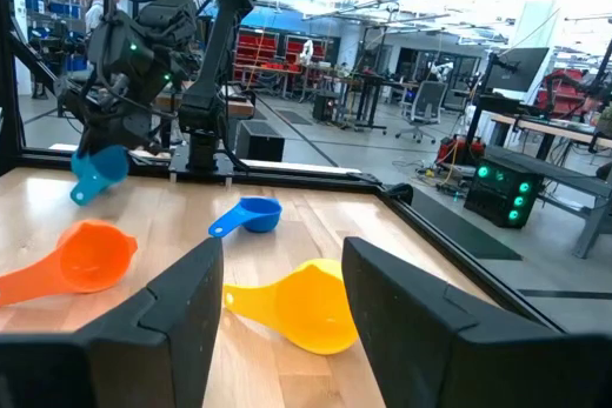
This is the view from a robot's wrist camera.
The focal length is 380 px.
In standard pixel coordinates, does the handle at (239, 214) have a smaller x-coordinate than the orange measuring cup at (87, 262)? no
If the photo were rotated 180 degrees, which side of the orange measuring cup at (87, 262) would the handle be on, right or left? left
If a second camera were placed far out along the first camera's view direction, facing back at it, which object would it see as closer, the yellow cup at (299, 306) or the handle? the handle
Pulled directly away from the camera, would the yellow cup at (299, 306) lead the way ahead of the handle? no
